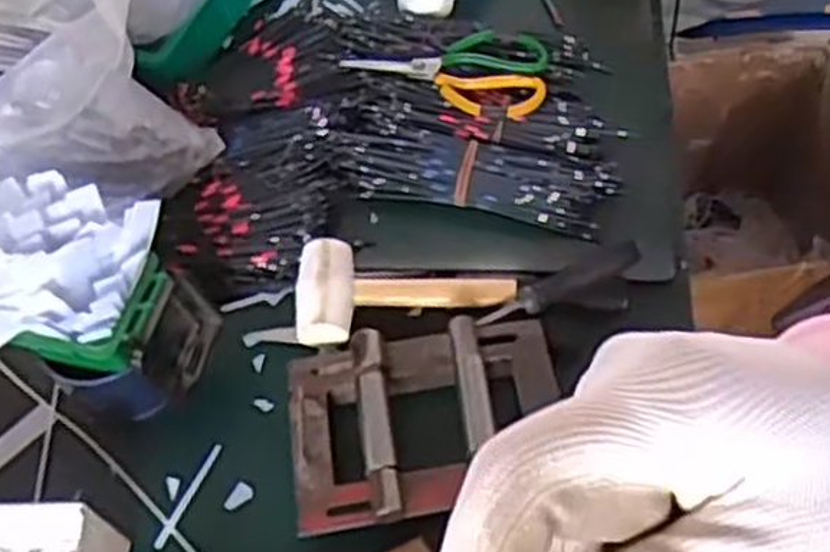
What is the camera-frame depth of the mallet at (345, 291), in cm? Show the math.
Edges: (294, 291), (519, 291)
True size parallel to the image plane: about 17.9 cm
Size in the image = 519 - 294 = 225 px
Focal length: about 990 px
Depth = focal length * true size / size in the image = 990 * 17.9 / 225 = 78.8 cm
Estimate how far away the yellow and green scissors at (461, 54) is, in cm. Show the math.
Edges: (339, 63), (546, 79)
True size parallel to the image plane: about 19.4 cm
Size in the image = sqrt((546 - 339)^2 + (79 - 63)^2) = 208 px
Depth = focal length * true size / size in the image = 990 * 19.4 / 208 = 92.3 cm
